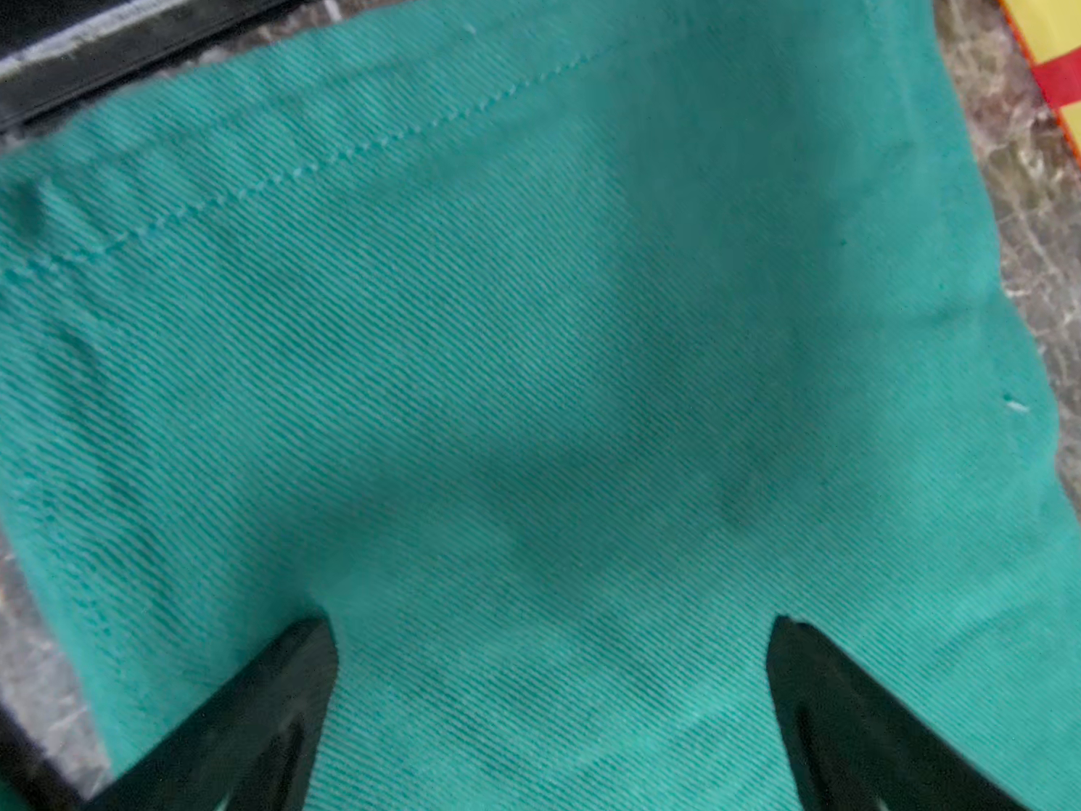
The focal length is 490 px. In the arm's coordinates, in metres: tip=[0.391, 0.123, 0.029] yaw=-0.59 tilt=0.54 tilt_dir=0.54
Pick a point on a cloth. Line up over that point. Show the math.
Cloth: at (489, 324)
Where the gripper would land: (540, 625)
Offset right in the picture ≈ -0.010 m
Offset up in the picture ≈ 0.060 m
Picture right, in the arm's axes = (cos(yaw), sin(yaw)) = (cos(-0.59), sin(-0.59)) = (0.831, -0.556)
Picture up, in the arm's axes = (-sin(yaw), cos(yaw)) = (0.556, 0.831)
Move = offset right · picture right + offset up · picture up = -0.010 · (0.831, -0.556) + 0.060 · (0.556, 0.831) = (0.025, 0.055) m
Target = tip + move = (0.391, 0.123) + (0.025, 0.055) = (0.416, 0.178) m
Length of the move = √(0.025² + 0.055²) = 0.060 m
Lined up before moving (within 0.02 m)? 0.060 ≥ 0.02, so no
